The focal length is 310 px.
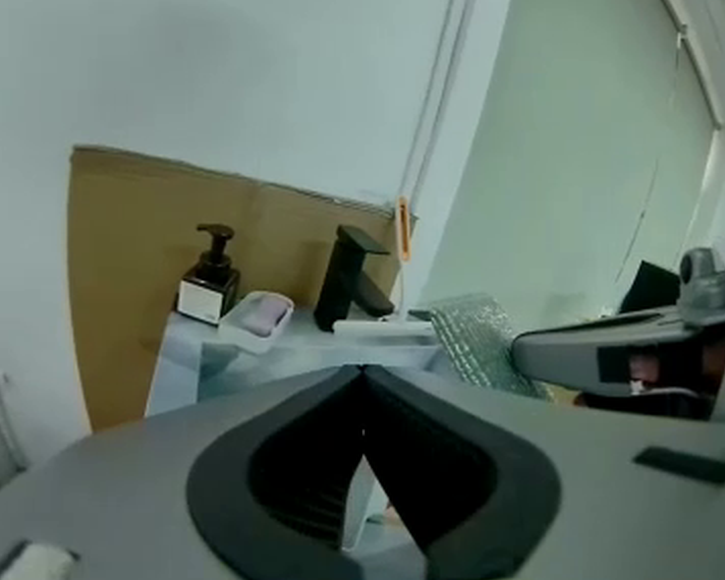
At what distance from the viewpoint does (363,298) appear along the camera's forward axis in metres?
0.407

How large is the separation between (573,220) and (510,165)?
53.2cm

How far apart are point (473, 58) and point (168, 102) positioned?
1.846 feet

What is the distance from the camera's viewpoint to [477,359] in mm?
193

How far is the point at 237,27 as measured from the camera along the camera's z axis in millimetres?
332

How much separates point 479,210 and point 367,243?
0.595 m

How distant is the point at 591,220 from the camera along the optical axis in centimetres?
121.2

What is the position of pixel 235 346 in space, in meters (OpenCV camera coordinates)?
(-0.173, 0.083, 0.414)

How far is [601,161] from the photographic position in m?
1.062

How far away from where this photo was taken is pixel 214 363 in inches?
16.33

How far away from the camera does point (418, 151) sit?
54.7cm

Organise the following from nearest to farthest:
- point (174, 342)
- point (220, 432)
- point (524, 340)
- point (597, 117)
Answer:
point (220, 432), point (524, 340), point (174, 342), point (597, 117)

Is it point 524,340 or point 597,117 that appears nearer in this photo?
point 524,340

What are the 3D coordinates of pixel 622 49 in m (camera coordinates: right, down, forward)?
(1.154, -0.953, 0.826)

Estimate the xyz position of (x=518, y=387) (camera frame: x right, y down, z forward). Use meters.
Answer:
(0.097, 0.065, 0.187)

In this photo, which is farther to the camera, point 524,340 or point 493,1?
point 493,1

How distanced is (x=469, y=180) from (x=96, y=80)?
2.878 ft

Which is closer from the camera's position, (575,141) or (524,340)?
(524,340)

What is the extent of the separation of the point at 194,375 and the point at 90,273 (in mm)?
297

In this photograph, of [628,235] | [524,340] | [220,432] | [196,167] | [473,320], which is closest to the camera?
[220,432]

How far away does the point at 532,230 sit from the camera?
41.09 inches

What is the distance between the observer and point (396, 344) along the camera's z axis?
0.535 meters
